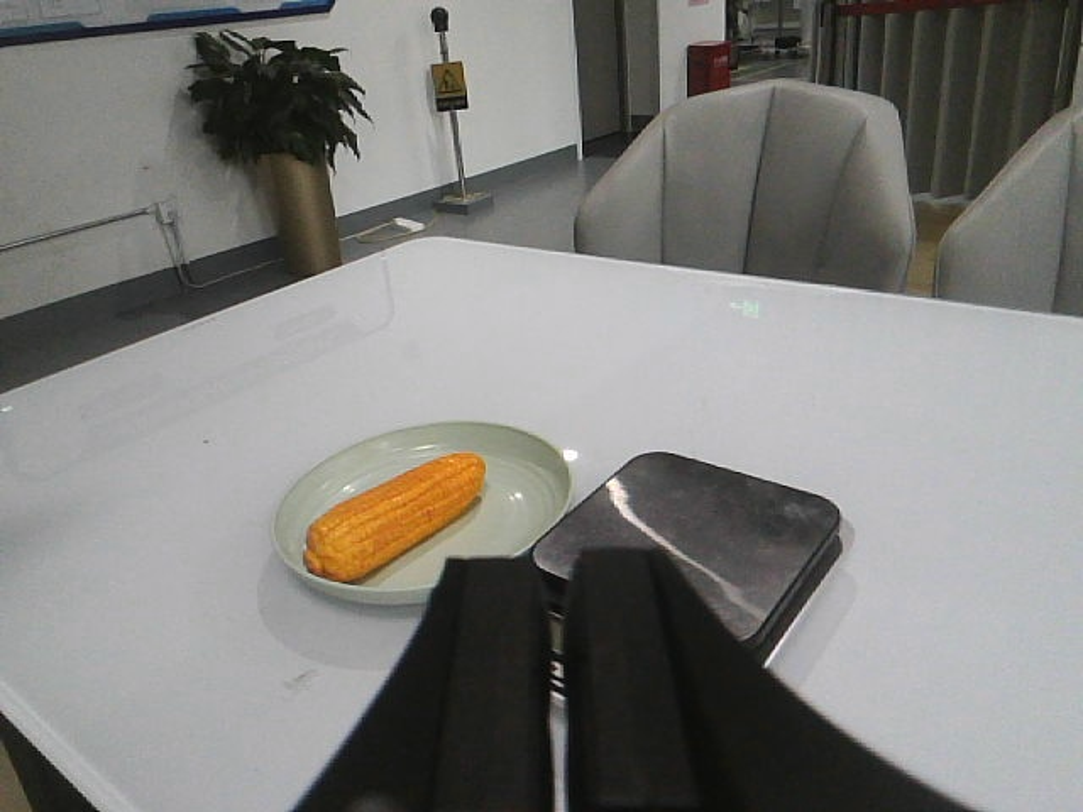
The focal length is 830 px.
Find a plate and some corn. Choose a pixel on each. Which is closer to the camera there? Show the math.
Plate: pixel (528, 477), depth ≈ 59.0 cm
Corn: pixel (369, 528), depth ≈ 50.0 cm
Comparison: 50.0 < 59.0
Closer to the camera: corn
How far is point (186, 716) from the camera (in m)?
0.434
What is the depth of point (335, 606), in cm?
49.9
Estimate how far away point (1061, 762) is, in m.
0.360
